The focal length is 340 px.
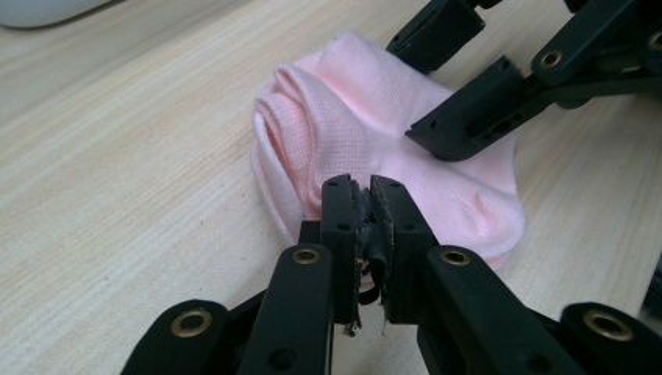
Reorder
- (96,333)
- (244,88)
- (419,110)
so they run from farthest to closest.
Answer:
1. (244,88)
2. (419,110)
3. (96,333)

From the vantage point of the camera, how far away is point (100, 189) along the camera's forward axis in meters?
0.126

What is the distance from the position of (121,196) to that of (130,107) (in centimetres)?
4.3

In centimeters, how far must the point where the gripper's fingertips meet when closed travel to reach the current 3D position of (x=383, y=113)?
4.2

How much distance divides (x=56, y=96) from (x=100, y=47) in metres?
0.033

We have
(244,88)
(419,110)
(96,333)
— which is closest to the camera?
(96,333)

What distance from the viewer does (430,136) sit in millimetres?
106

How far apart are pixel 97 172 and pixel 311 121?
0.295 feet

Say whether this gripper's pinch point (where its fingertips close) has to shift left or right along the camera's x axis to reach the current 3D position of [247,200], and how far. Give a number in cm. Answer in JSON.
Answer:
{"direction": "left", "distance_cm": 4.1}

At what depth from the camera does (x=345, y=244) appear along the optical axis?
6.5 cm

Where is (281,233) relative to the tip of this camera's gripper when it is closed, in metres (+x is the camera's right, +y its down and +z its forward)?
(-0.027, 0.009, 0.007)

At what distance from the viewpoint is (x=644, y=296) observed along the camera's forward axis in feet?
0.395

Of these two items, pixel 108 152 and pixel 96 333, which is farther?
pixel 108 152

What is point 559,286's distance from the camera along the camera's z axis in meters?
0.120

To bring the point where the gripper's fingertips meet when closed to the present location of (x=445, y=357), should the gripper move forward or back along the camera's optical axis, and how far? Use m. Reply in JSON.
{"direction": "back", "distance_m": 0.058}

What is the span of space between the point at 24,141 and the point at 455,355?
0.554 feet

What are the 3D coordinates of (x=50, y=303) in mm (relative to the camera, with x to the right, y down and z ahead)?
(-89, 37, 107)

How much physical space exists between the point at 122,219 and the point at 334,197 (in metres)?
0.088

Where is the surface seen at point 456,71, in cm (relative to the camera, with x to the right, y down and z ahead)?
(6.3, -5.9, 17.0)

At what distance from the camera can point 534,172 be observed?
0.469ft

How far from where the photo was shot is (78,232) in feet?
0.388

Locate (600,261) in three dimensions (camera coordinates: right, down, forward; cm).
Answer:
(10.1, 2.8, 12.6)

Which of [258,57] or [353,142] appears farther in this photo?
[258,57]

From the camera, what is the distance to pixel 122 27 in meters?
0.168

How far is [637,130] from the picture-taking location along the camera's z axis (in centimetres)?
15.9

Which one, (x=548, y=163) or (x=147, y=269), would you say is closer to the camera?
(x=147, y=269)

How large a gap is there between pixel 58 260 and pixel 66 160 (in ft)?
0.135
